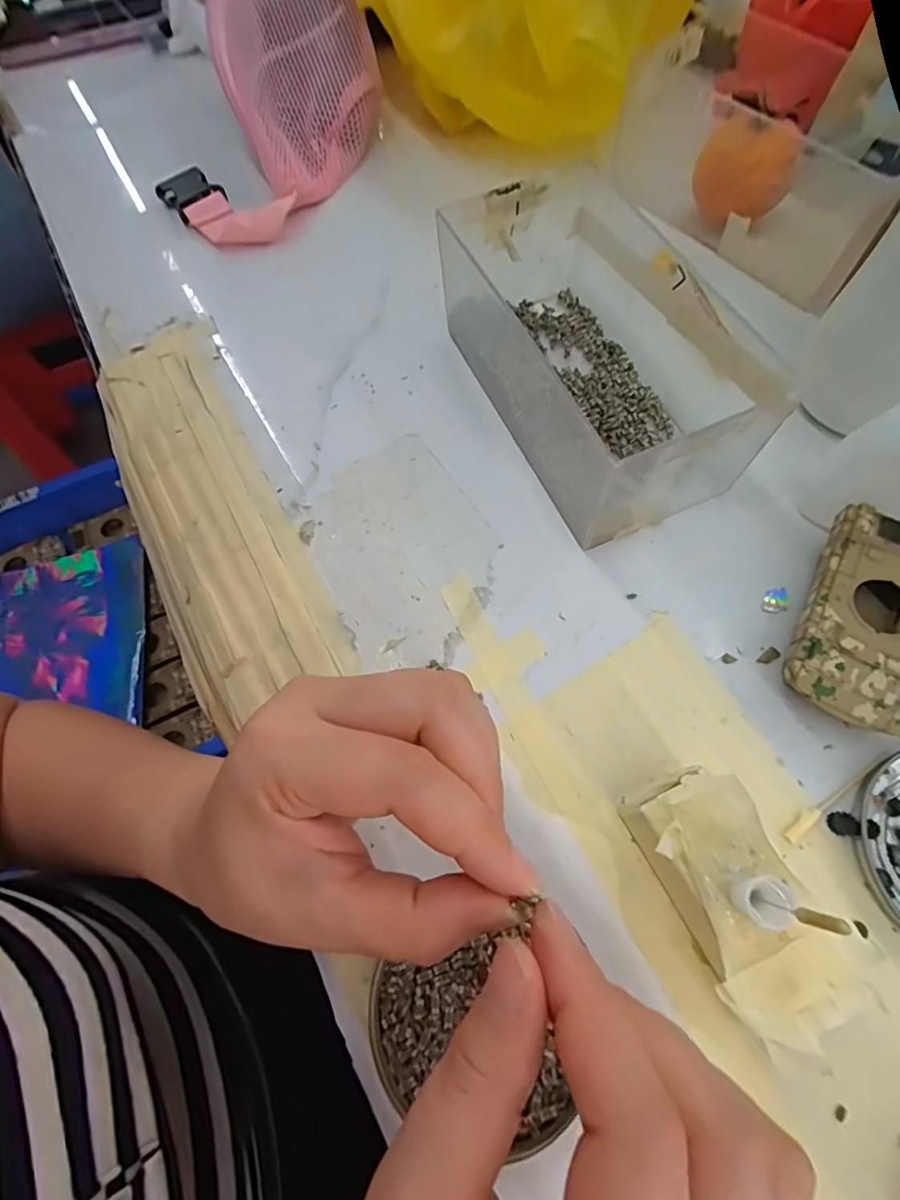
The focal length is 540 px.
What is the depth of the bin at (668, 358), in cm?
27.6
